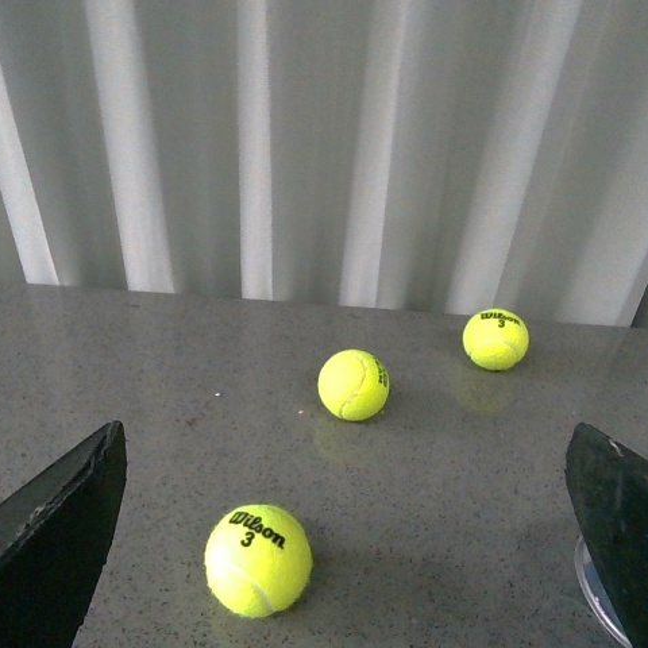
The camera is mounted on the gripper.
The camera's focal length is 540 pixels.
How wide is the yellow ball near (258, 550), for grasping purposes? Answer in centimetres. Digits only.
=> 6.7
